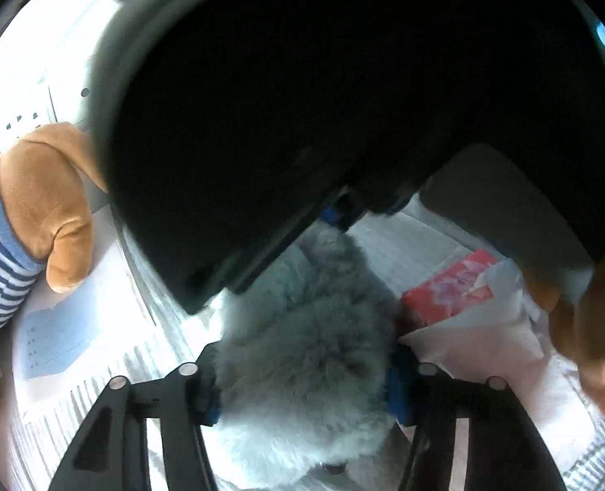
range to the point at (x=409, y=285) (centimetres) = 17.1
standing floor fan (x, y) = Not in view.
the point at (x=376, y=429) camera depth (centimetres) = 7.6
